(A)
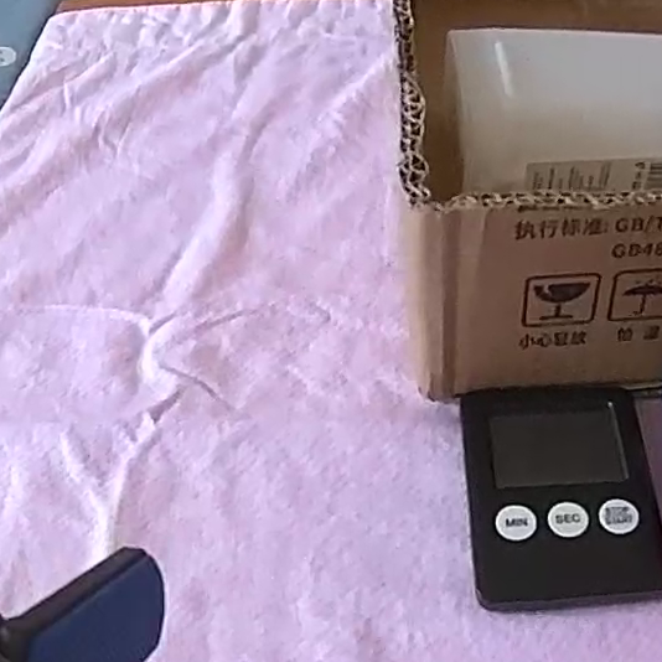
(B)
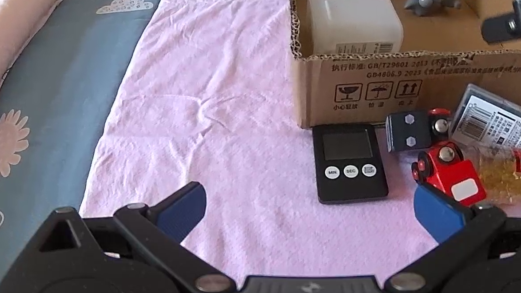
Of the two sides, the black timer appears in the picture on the right.
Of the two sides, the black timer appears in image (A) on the right.
